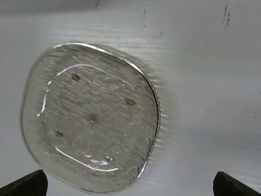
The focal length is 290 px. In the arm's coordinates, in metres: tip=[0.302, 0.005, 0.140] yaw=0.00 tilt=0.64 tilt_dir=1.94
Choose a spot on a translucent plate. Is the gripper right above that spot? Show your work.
Translucent plate: pixel (91, 128)
Where the gripper would land: (172, 122)
Offset right in the image ≈ -0.085 m
Offset up in the image ≈ -0.011 m
Image right, in the arm's axes = (cos(yaw), sin(yaw)) = (cos(0.00), sin(0.00)) = (1.000, 0.000)
Image up, in the arm's axes = (-sin(yaw), cos(yaw)) = (0.000, 1.000)
Move = offset right × image right + offset up × image up = -0.085 × (1.000, 0.000) + (-0.011) × (0.000, 1.000) = (-0.085, -0.011) m
Target = tip + move = (0.302, 0.005) + (-0.085, -0.011) = (0.217, -0.006) m
Distance to move = √((-0.085)² + (-0.011)²) = 0.086 m
Lined up (within 0.02 m)? 0.086 ≥ 0.02, so no
